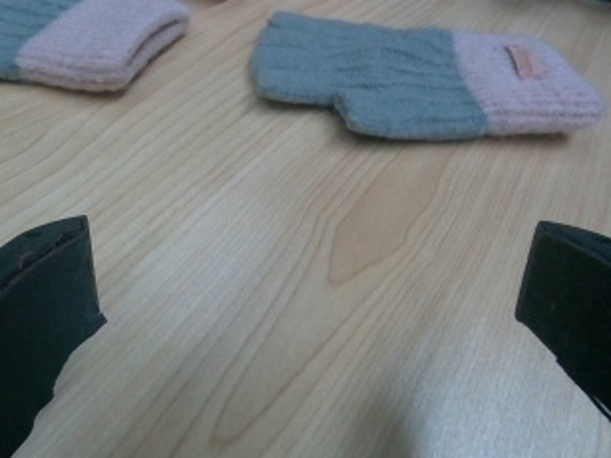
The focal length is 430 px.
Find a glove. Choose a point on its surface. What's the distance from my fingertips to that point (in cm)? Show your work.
Where the fingertips would meet: pixel (303, 248), depth ≈ 11.4 cm
Glove: pixel (420, 84), depth ≈ 20.2 cm
Forward = object depth - fingertip depth = 20.2 - 11.4 = 8.8 cm
Right of the fingertips ≈ 6.3 cm
Down from the fingertips ≈ -7.1 cm
Straight-line distance = sqrt(forward^2 + right^2 + down^2) = sqrt(8.8^2 + 6.3^2 + (-7.1)^2) = 12.9 cm
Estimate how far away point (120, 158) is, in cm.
17.1
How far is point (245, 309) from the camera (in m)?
0.13
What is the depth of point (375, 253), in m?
0.15
